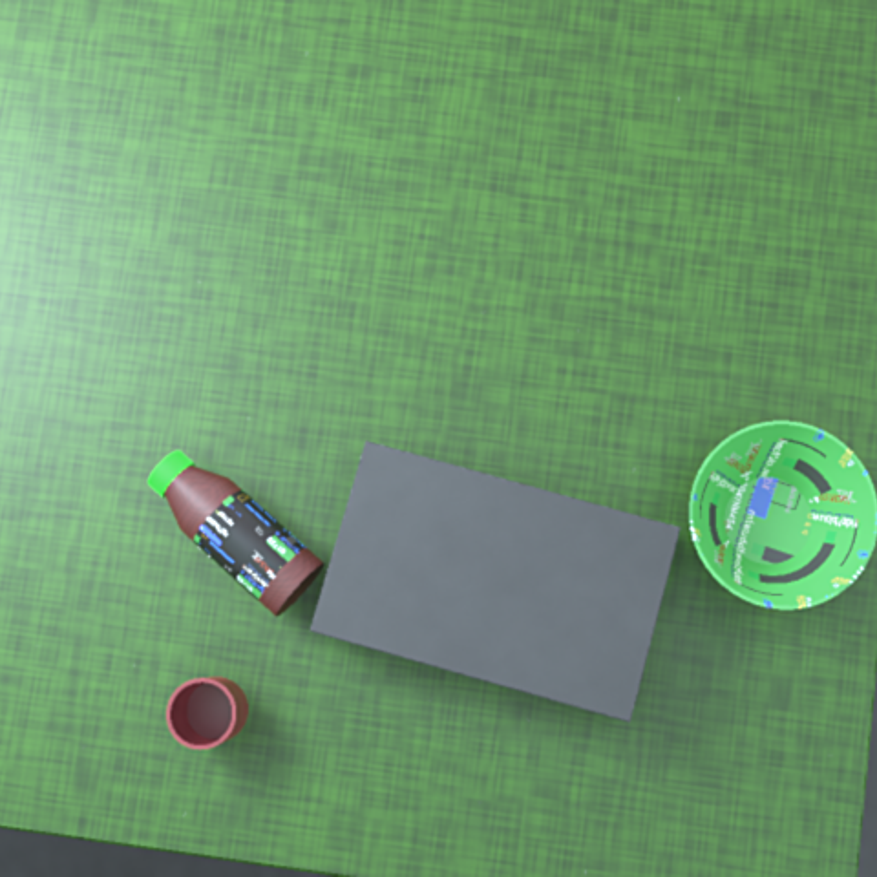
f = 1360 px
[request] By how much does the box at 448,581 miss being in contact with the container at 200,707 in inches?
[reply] 2.5in
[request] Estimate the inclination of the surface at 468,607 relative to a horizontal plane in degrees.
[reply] 0 degrees
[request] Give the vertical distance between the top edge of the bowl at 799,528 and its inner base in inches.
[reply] 2.0in
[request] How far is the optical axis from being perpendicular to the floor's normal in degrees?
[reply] 81 degrees
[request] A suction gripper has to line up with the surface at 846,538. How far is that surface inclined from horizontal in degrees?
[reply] 60 degrees
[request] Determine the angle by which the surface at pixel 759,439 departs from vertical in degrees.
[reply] 26 degrees
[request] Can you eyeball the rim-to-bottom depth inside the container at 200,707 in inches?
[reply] 1.7in
